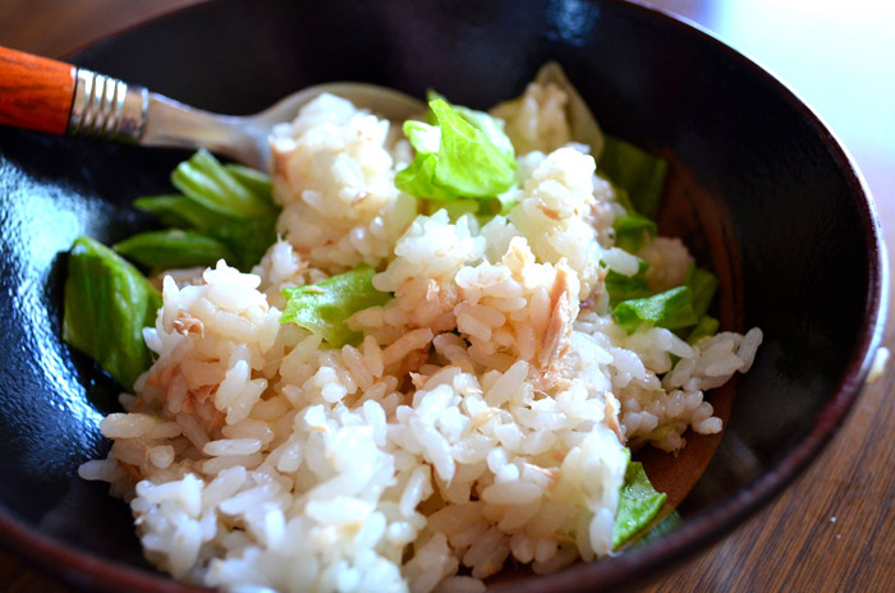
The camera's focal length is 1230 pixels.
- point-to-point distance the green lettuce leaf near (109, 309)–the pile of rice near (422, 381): 6.3 cm.
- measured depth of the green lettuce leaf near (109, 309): 22.8 cm.
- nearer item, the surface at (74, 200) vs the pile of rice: The pile of rice.
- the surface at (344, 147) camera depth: 23.7 cm.
